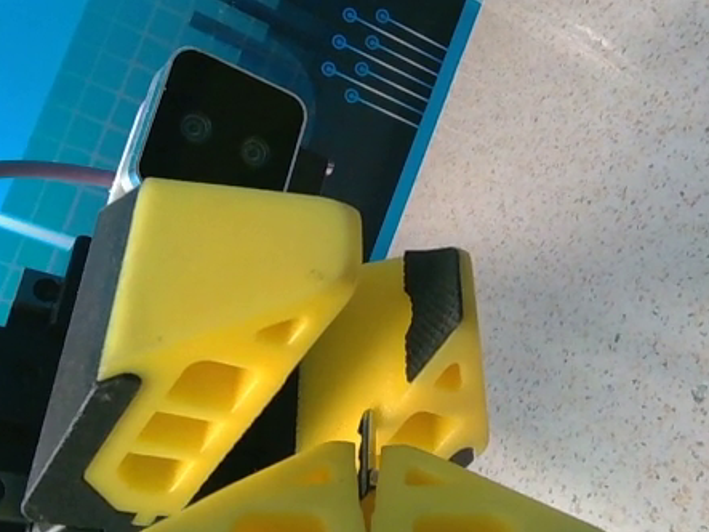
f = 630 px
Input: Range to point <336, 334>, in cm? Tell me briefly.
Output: The depth of point <336, 334> is 13.1 centimetres.
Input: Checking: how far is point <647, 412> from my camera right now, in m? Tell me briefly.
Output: Seen from the camera, point <647, 412> lies at a depth of 0.311 metres.
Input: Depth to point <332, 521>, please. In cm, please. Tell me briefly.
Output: Looking through the camera, point <332, 521> is about 7.0 centimetres away.
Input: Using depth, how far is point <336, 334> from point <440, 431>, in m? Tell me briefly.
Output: Straight-line distance, point <336, 334> to point <440, 431>: 0.030 metres.
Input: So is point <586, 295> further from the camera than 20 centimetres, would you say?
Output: Yes
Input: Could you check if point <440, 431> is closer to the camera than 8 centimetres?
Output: No
